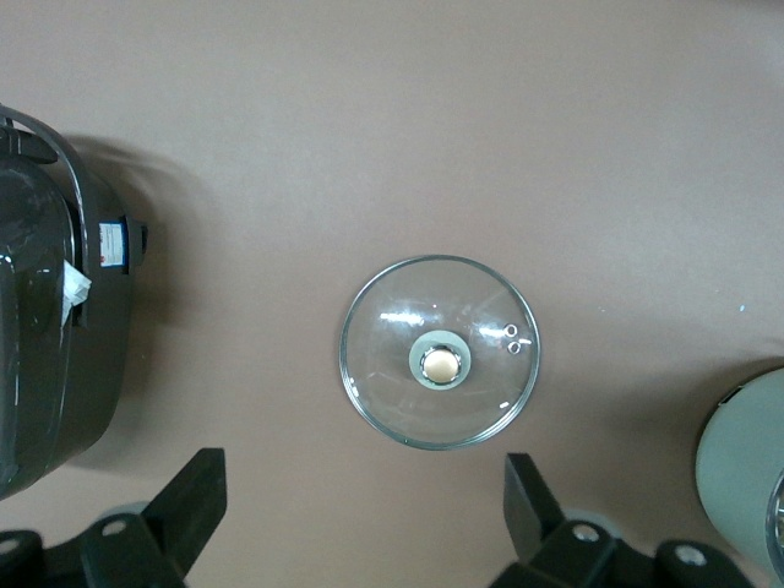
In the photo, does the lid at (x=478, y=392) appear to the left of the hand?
No
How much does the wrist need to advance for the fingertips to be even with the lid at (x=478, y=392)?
~15.9 inches
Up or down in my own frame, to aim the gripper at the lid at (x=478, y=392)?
Down
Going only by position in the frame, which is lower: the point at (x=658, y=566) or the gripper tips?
The point at (x=658, y=566)
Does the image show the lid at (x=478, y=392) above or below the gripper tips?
Above
